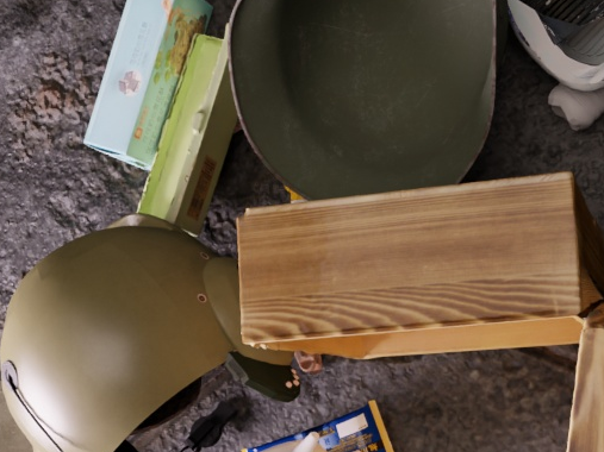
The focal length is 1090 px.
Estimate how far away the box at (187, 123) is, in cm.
100.3
